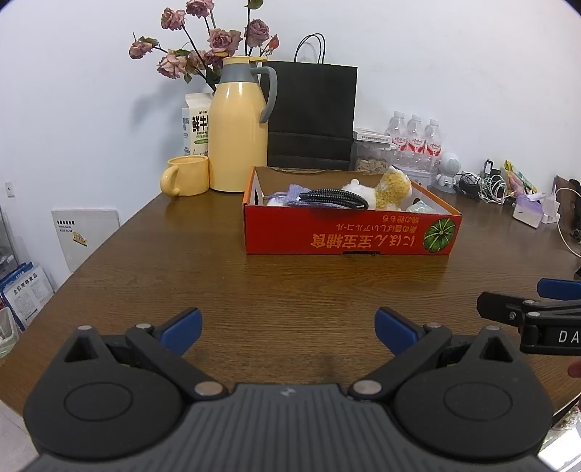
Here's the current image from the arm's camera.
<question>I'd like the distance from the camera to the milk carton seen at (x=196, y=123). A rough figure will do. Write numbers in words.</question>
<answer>Sixty centimetres.</answer>
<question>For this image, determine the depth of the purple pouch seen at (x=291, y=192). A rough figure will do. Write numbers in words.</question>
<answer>Forty-two centimetres.</answer>
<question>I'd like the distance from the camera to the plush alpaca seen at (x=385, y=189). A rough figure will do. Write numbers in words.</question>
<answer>Forty-five centimetres.</answer>
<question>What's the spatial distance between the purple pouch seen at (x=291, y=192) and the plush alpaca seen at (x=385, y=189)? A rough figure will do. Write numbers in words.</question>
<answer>Seventeen centimetres.</answer>
